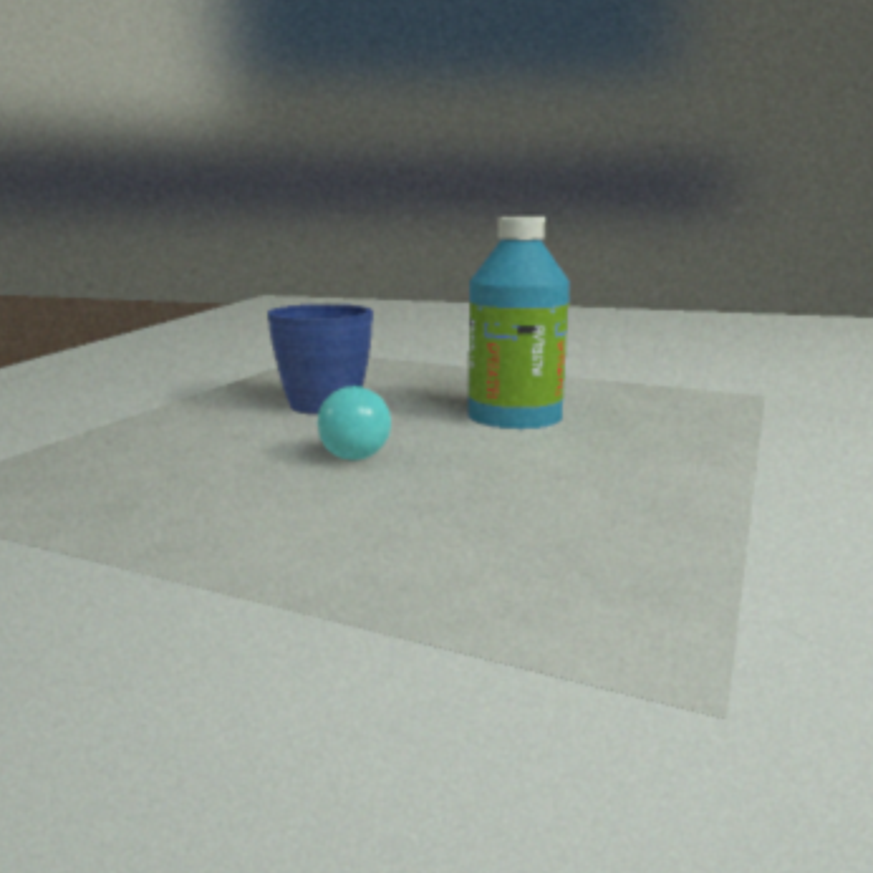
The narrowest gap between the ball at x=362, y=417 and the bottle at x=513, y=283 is 83 millimetres.
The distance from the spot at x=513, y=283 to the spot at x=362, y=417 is 136 millimetres.
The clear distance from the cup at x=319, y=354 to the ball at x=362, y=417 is 67 millimetres.
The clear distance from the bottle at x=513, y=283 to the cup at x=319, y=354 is 70 millimetres.
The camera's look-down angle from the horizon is 18 deg.
